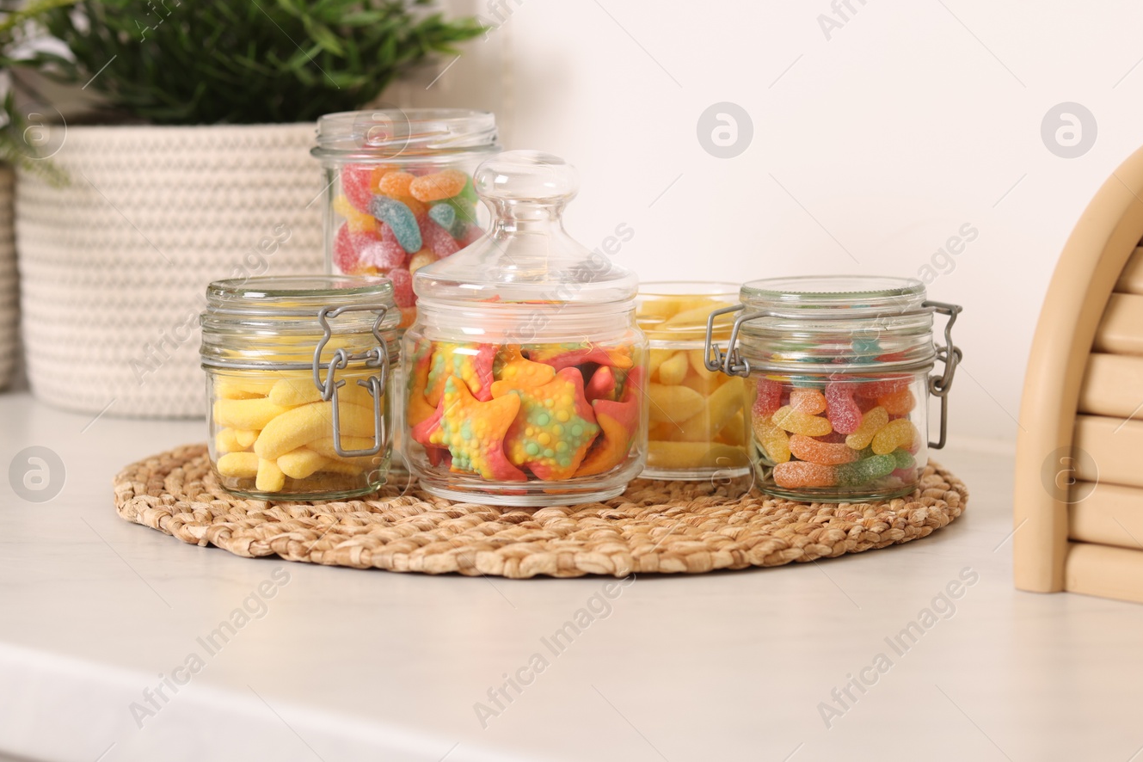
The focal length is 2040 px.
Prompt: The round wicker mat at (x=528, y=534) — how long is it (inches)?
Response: 13 inches

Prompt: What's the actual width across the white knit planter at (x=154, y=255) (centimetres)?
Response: 16 centimetres

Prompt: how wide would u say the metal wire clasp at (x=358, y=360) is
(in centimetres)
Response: 3 centimetres

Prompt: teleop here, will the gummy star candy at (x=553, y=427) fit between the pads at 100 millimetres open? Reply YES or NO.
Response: YES

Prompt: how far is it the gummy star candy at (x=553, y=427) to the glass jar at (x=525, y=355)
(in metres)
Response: 0.03 metres

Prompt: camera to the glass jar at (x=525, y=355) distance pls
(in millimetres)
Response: 861 millimetres

